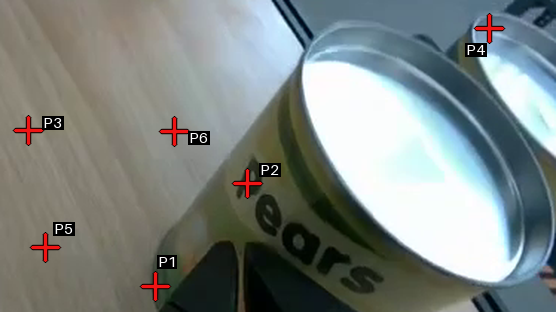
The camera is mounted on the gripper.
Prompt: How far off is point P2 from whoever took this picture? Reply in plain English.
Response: The photo places point P2 at a depth of 0.111m.

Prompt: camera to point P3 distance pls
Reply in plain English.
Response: Relative to the camera, point P3 sits at a depth of 0.169m.

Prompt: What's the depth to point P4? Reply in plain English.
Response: Point P4 sits 0.163m from the camera.

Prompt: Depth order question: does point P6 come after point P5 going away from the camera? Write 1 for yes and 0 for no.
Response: 1

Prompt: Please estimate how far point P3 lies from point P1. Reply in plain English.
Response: The distance of point P3 from point P1 is about 0.075m.

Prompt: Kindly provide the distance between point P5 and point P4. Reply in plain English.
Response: The direct distance between point P5 and point P4 works out to 0.158m.

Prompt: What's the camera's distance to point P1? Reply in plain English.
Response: Relative to the camera, point P1 sits at a depth of 0.160m.

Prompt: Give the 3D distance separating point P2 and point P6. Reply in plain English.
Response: The segment joining point P2 and point P6 has a length of 0.101m.

